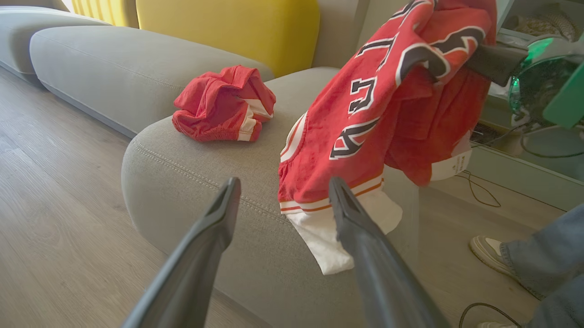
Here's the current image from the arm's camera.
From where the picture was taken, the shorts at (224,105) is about 37.5 cm away.
